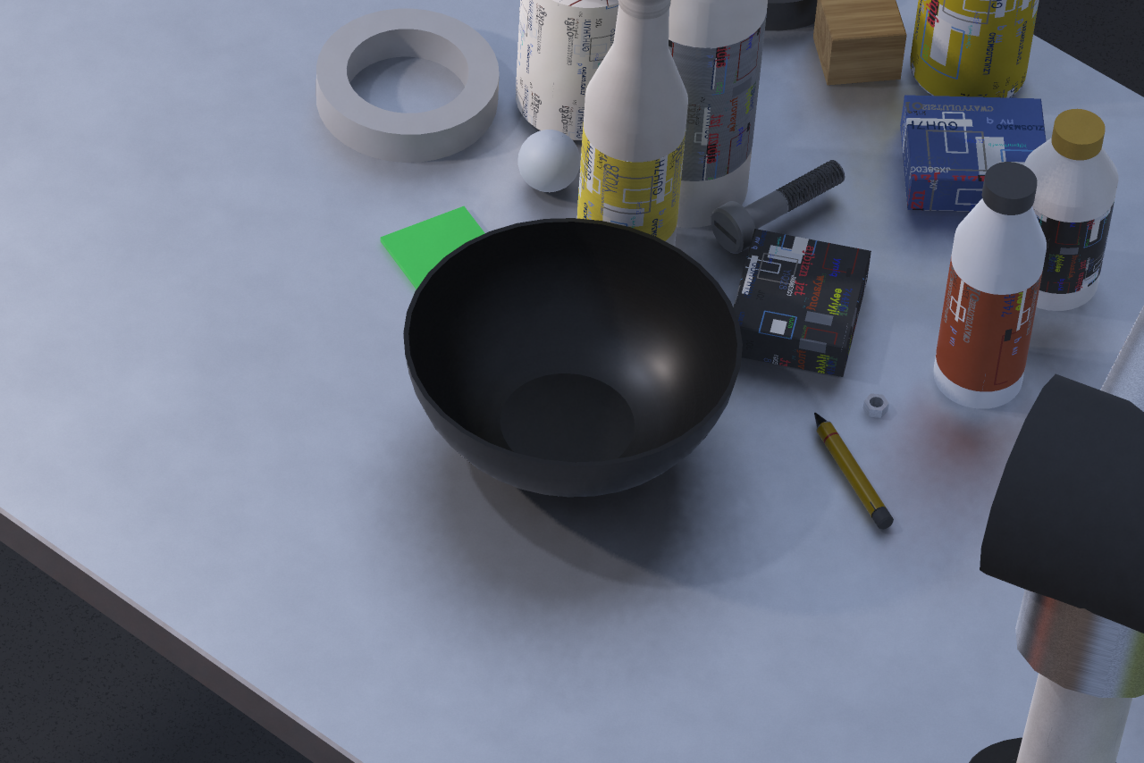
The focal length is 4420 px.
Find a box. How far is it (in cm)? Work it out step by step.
Position in the image: (800, 301)
Edges: (737, 290), (858, 314)
Apparent size = sqrt((858 - 737)^2 + (314 - 290)^2) = 123 px
Actual size ≈ 7.3 cm
Depth = focal length * actual size / apparent size = 4420 * 7.3 / 123 = 262.3 cm
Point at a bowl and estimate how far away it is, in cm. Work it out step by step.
Position in the image: (572, 355)
Edges: (406, 357), (741, 357)
Apparent size = 741 - 406 = 335 px
Actual size ≈ 19.2 cm
Depth = focal length * actual size / apparent size = 4420 * 19.2 / 335 = 253.3 cm
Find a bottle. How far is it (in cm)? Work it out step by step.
Position in the image: (991, 292)
Edges: (947, 277), (1038, 292)
Apparent size = sqrt((1038 - 947)^2 + (292 - 277)^2) = 92 px
Actual size ≈ 5.3 cm
Depth = focal length * actual size / apparent size = 4420 * 5.3 / 92 = 254.6 cm
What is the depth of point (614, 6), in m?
2.65
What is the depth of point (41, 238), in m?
2.66
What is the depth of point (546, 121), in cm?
272.7
